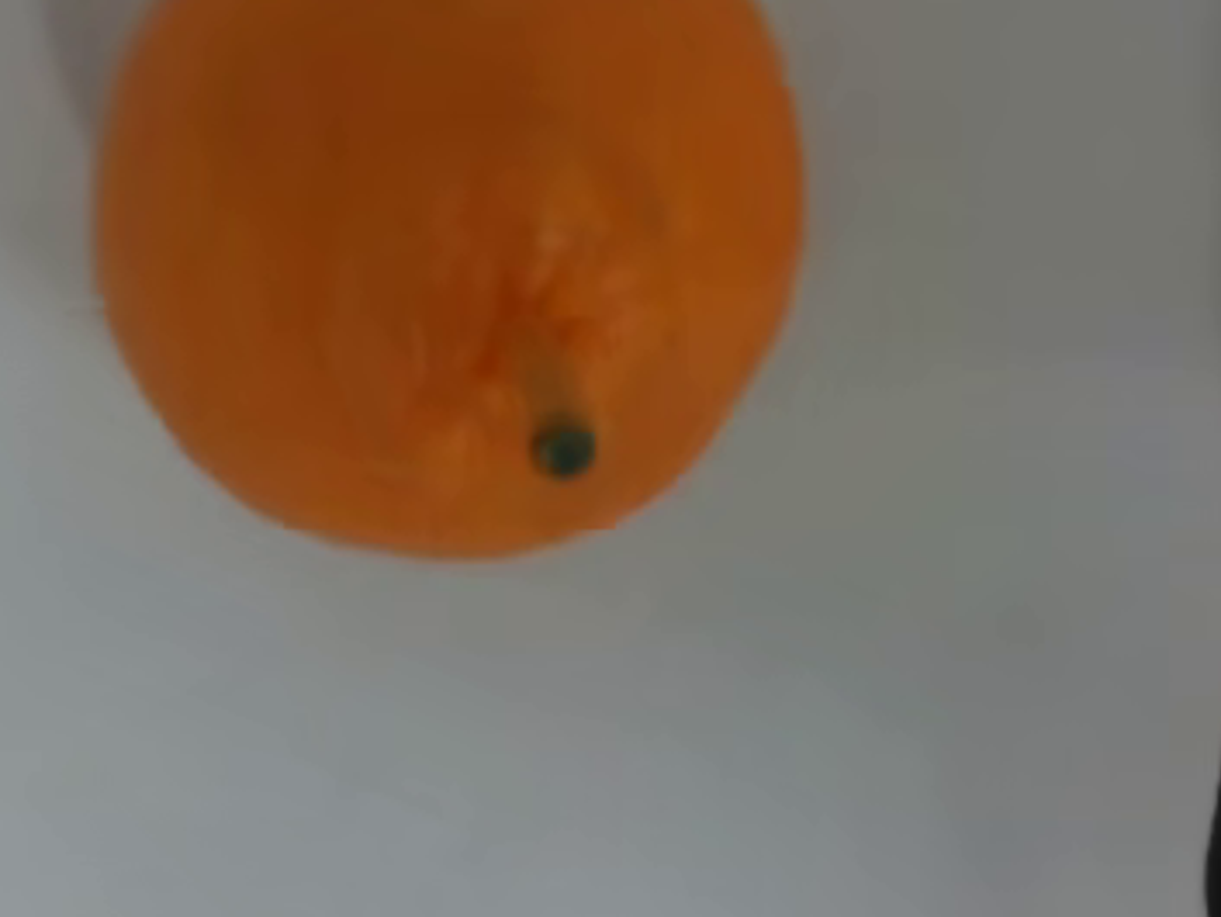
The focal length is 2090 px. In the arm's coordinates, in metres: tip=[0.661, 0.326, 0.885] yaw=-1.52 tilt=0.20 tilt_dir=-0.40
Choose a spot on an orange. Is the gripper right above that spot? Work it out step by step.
Orange: at (454, 167)
Where the gripper would land: (489, 413)
Error right in the picture ≈ -0.002 m
Error up in the picture ≈ 0.021 m
Picture right, in the arm's axes = (cos(yaw), sin(yaw)) = (cos(-1.52), sin(-1.52)) = (0.051, -0.999)
Picture up, in the arm's axes = (-sin(yaw), cos(yaw)) = (0.999, 0.051)
Move = error right * picture right + error up * picture up = -0.002 * (0.051, -0.999) + 0.021 * (0.999, 0.051) = (0.021, 0.003) m
Goal = tip + move = (0.661, 0.326) + (0.021, 0.003) = (0.682, 0.329) m
Distance to move = sqrt(0.021^2 + 0.003^2) = 0.021 m
Lined up (within 0.02 m)? 0.021 >= 0.02, so no
